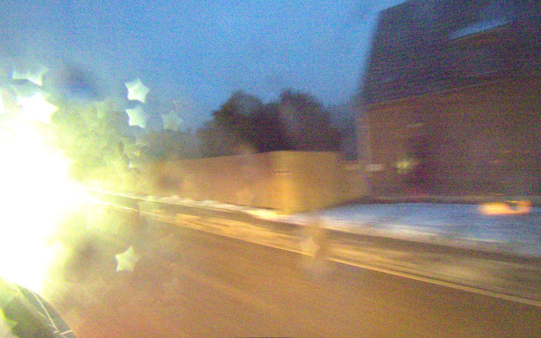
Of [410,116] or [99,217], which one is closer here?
[99,217]

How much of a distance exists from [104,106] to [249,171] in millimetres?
54655

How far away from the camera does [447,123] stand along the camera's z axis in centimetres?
1032

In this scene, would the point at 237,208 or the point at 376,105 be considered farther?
the point at 376,105

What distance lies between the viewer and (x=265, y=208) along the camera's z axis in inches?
356

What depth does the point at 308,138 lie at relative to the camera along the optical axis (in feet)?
63.9

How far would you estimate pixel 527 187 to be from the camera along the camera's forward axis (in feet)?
29.8

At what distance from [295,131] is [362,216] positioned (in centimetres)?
1202

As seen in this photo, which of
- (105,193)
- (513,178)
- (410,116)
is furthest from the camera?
(105,193)

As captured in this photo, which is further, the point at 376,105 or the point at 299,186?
the point at 376,105

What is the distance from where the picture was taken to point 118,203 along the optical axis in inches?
524

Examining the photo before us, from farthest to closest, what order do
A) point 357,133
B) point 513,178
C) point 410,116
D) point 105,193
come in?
point 105,193 > point 357,133 > point 410,116 > point 513,178

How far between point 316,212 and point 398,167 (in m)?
4.36

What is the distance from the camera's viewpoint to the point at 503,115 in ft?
30.7

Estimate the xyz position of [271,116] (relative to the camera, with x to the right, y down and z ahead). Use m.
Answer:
(0.33, -3.23, 18.09)

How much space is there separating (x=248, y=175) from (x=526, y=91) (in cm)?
934

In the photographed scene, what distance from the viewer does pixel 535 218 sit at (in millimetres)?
7022

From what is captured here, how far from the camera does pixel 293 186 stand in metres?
9.02

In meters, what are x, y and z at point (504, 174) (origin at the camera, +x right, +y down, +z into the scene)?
(7.98, 0.22, 9.42)

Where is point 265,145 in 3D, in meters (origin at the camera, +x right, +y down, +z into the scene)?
(-0.06, -1.30, 16.47)

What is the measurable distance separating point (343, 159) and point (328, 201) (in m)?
1.87

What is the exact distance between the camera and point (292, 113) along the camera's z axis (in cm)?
1965

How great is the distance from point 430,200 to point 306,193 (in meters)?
5.02
